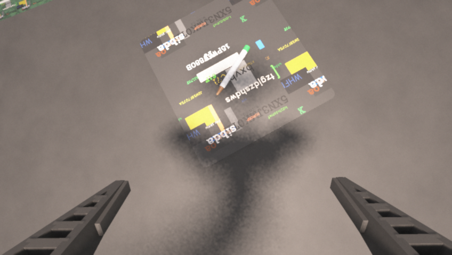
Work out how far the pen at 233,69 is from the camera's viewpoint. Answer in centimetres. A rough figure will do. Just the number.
37
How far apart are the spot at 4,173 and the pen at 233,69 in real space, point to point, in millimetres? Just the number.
454
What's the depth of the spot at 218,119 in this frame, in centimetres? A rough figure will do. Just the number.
36
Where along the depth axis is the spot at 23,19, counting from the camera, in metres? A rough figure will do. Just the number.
0.43
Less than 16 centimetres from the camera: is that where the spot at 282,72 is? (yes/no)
No
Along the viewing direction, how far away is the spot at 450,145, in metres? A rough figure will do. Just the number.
0.33
